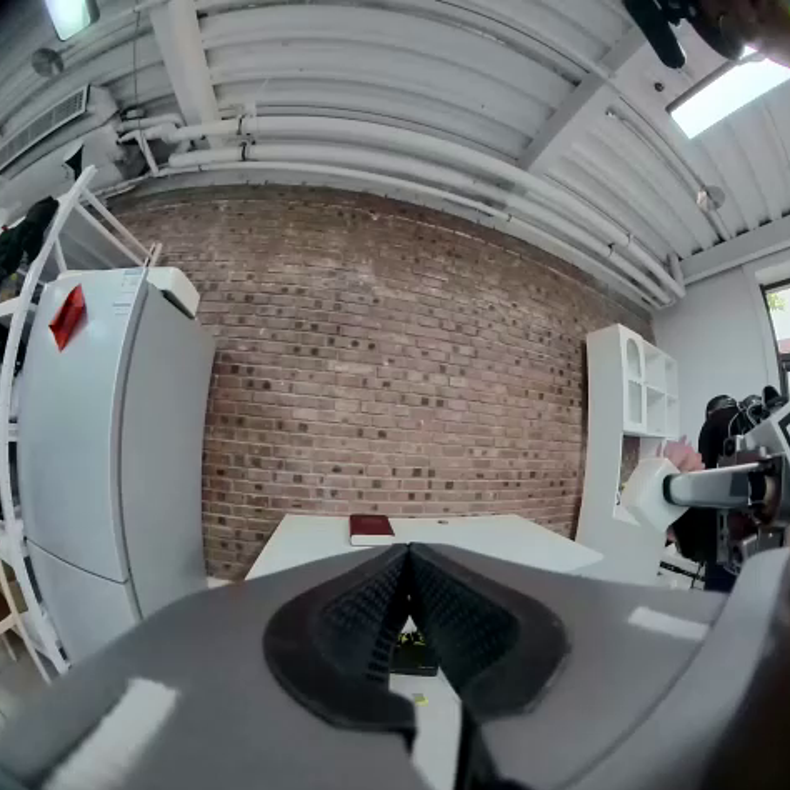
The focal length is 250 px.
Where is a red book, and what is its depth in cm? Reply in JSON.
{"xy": [365, 529], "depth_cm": 90.8}
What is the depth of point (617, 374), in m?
1.310
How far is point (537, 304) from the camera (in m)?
1.496
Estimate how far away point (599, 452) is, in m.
1.394
